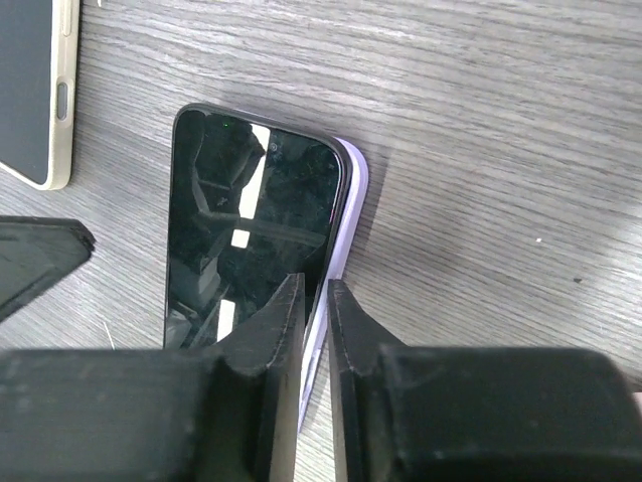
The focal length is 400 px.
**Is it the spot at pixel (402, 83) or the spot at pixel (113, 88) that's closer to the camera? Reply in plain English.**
The spot at pixel (402, 83), it seems.

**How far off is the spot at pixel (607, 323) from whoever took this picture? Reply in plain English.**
That's 4.8 inches.

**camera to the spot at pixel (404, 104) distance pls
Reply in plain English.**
It's roughly 5.3 inches from the lens.

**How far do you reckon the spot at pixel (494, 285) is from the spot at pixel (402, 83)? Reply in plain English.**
Best guess: 3.0 inches.

